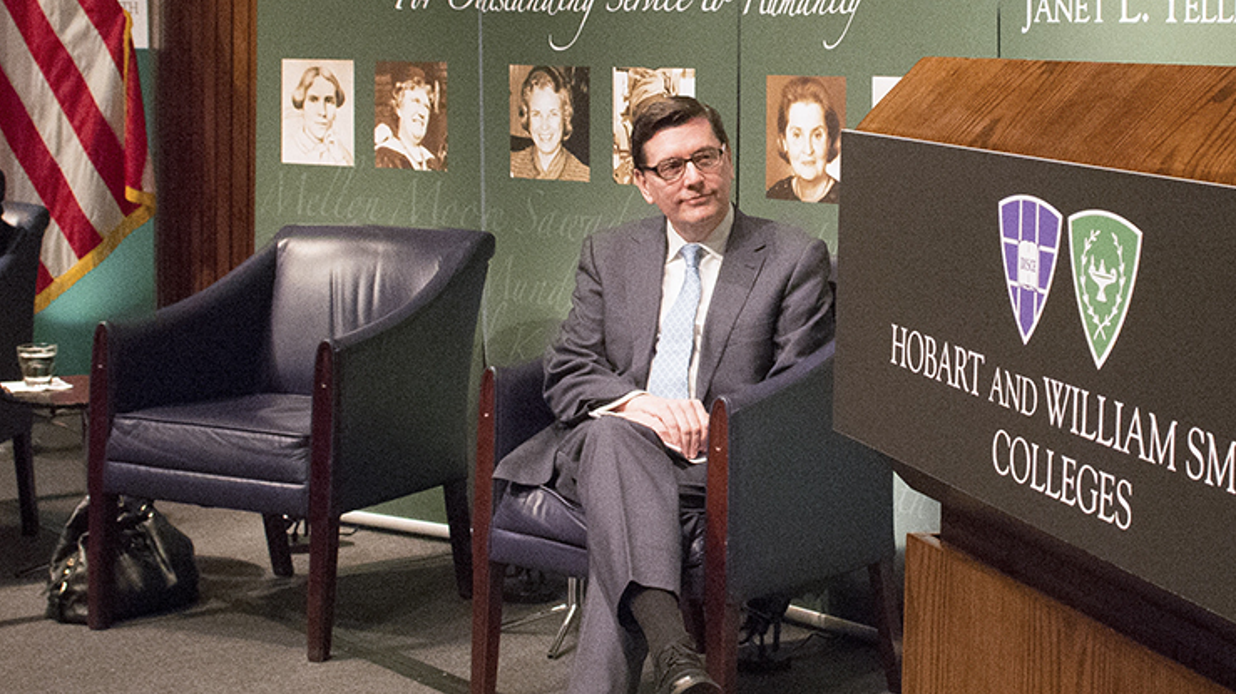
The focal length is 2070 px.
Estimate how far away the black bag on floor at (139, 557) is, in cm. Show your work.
Edge pixels: (46, 569), (197, 569)
Real size ≈ 33.0 cm
Size in pixels = 197 - 46 = 151 px
Distance from the camera = focal length · real size / size in pixels = 2070 · 33.0 / 151 = 452.4 cm
